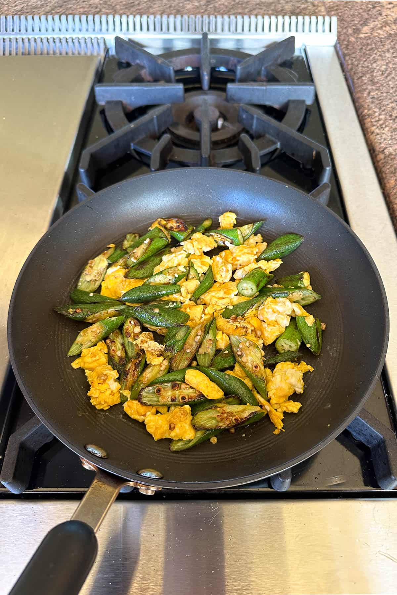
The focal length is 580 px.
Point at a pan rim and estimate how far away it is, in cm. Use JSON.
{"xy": [215, 482], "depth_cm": 40.5}
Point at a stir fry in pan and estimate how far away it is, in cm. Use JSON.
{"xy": [195, 328], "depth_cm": 54.2}
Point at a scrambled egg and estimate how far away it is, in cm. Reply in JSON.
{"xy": [171, 424], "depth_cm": 47.3}
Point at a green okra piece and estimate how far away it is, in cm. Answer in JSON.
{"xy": [224, 416], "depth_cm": 47.3}
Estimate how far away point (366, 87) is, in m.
0.740
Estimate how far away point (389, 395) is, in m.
0.497
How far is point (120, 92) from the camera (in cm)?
68.7
